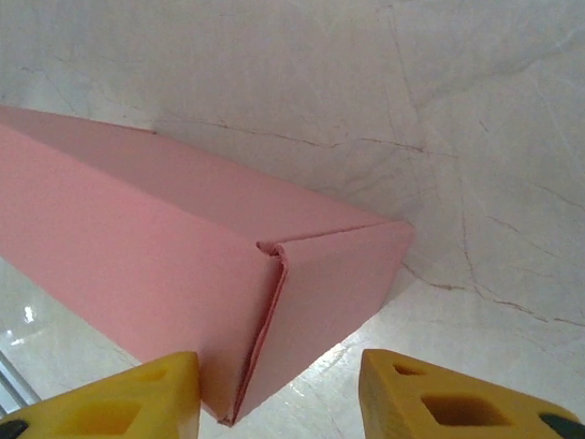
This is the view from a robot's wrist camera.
Question: depth of the spot at (512, 149)
Answer: 15.0 cm.

Question: Next, the distance between the spot at (512, 300) and the spot at (561, 298).
Answer: 1.5 cm.

Question: what is distance between the spot at (389, 71) and the spot at (221, 97)
Answer: 8.4 cm.

